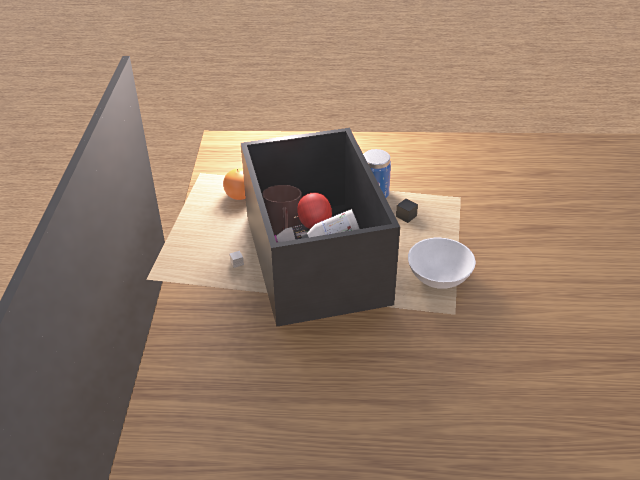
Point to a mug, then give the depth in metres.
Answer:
(282, 210), 1.722 metres

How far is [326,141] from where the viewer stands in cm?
175.2

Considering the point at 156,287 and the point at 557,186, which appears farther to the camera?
the point at 156,287

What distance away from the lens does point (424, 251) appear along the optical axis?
170.8 cm

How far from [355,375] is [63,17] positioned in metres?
4.017

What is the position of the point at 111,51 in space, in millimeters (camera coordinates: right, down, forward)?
(-1213, -1096, 4345)

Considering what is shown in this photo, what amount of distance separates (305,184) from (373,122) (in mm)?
1980

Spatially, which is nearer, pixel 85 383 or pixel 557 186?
pixel 85 383

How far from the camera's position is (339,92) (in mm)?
3954

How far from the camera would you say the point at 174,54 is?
14.133ft

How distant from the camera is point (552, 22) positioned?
458.6 cm

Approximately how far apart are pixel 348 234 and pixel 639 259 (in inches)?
28.86

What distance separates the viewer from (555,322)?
5.169 feet

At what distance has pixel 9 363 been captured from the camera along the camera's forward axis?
131.3 centimetres

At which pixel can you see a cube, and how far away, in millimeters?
(406, 210), 1813 millimeters

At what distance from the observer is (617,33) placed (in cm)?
446.1

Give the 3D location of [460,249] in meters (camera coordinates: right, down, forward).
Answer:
(0.318, 0.022, 1.693)

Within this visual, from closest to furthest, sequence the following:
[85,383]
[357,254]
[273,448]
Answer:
[273,448], [357,254], [85,383]

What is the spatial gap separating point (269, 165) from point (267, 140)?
6.6 cm
